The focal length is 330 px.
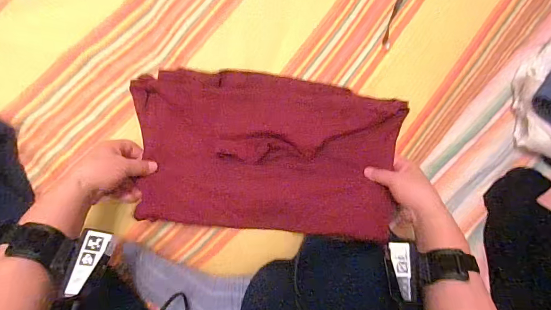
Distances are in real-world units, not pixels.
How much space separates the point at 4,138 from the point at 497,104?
764 mm

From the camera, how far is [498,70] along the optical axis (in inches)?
22.32

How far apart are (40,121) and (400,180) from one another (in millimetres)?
509

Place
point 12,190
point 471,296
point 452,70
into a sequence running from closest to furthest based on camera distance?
point 471,296, point 12,190, point 452,70

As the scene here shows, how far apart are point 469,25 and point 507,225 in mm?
361

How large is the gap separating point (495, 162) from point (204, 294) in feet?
1.702

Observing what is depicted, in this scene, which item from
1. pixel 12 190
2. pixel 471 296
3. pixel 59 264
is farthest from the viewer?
pixel 12 190

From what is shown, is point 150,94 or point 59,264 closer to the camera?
point 59,264

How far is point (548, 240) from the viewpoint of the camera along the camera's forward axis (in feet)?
1.845

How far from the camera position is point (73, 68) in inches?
18.61

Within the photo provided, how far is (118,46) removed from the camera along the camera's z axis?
0.485 metres

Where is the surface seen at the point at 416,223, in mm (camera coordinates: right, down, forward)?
(184, 90, 433)

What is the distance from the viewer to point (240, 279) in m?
0.509

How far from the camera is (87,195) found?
379mm

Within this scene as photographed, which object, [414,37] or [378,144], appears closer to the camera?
[378,144]

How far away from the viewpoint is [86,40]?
477 millimetres

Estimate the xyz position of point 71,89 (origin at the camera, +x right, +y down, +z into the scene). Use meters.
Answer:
(-0.291, -0.093, 0.473)

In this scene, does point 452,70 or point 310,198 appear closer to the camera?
point 310,198

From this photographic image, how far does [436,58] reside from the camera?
54.5 centimetres

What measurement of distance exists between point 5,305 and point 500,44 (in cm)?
73.5

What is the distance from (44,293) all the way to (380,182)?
40.9 cm

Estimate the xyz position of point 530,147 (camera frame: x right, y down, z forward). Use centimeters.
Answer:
(41.7, -1.3, 54.1)

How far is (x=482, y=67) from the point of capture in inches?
21.82
